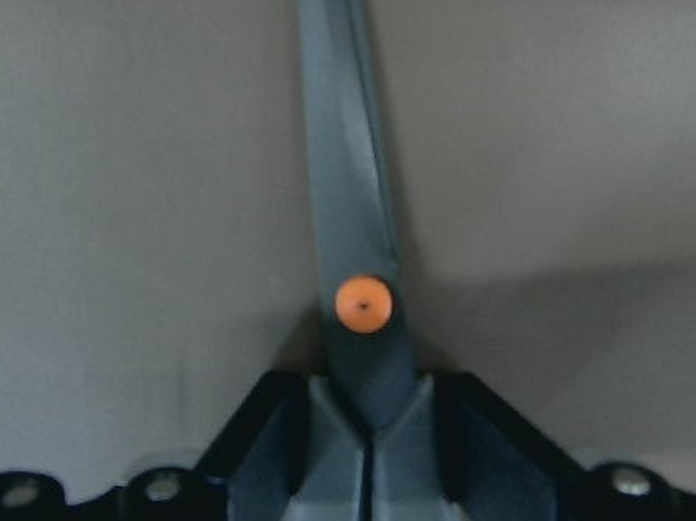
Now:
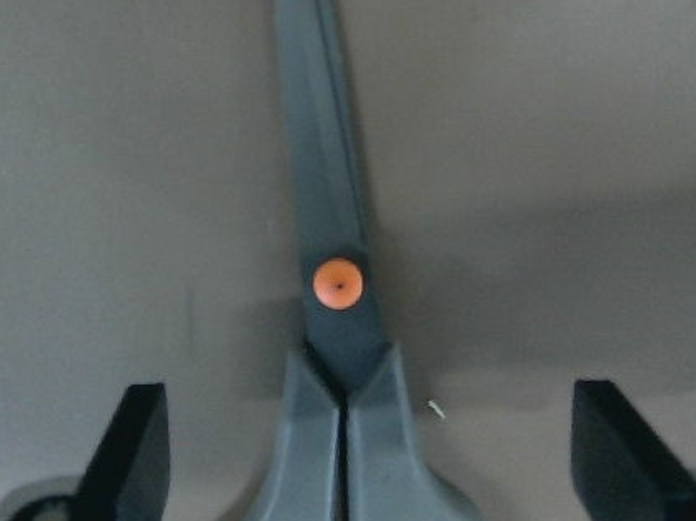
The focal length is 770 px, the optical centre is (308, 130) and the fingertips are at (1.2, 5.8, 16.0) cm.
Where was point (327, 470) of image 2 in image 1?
[351, 520]
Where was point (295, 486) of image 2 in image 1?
out of view
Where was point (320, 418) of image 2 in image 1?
[343, 460]
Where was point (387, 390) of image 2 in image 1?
[416, 432]
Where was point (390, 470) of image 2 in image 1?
out of view
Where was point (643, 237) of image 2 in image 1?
[690, 297]
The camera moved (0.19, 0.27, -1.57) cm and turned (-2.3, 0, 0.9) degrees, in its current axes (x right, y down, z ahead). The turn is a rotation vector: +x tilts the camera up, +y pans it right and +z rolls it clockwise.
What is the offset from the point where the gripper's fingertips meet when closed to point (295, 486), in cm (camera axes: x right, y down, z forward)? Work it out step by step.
Same point in image 1: out of view, so can't triangulate
Depth by eye ≈ 16.1 cm
Right of the camera = (x − centre x) × depth ÷ focal length = (295 − 308) × 16.1 ÷ 770 = -0.3 cm
Down from the camera = (y − centre y) × depth ÷ focal length = (486 − 130) × 16.1 ÷ 770 = 7.4 cm
Offset = (right, down, depth) − fingertips = (-0.3, 7.4, 16.1) − (1.2, 5.8, 16.0) = (-1.5, 1.6, 0.1) cm
Between the fingers? maybe
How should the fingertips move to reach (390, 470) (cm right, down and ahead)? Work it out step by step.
Same point in image 1: out of view, so can't triangulate
Depth by eye ≈ 15.9 cm
Right of the camera = (x − centre x) × depth ÷ focal length = (390 − 308) × 15.9 ÷ 770 = 1.7 cm
Down from the camera = (y − centre y) × depth ÷ focal length = (470 − 130) × 15.9 ÷ 770 = 7.0 cm
Offset = (right, down, depth) − fingertips = (1.7, 7.0, 15.9) − (1.2, 5.8, 16.0) = (0.5, 1.2, -0.1) cm
Between the fingers? maybe
